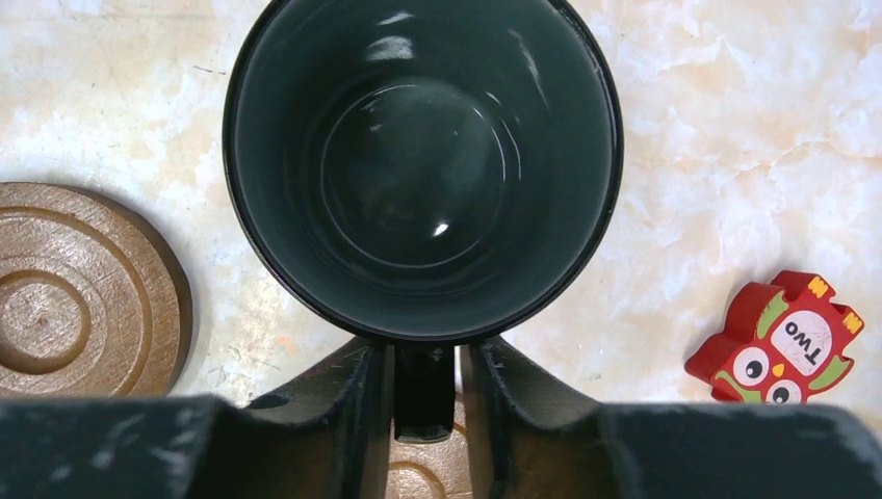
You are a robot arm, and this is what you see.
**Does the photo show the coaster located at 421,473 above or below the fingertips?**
Below.

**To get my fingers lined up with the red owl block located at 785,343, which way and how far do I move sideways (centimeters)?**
Right by 15.9 cm.

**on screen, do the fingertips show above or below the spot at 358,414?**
Above.

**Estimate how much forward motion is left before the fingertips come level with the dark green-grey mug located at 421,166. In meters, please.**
0.023 m.

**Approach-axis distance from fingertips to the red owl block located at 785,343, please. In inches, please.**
0.7 in.

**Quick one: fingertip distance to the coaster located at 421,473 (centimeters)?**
8.9 cm.

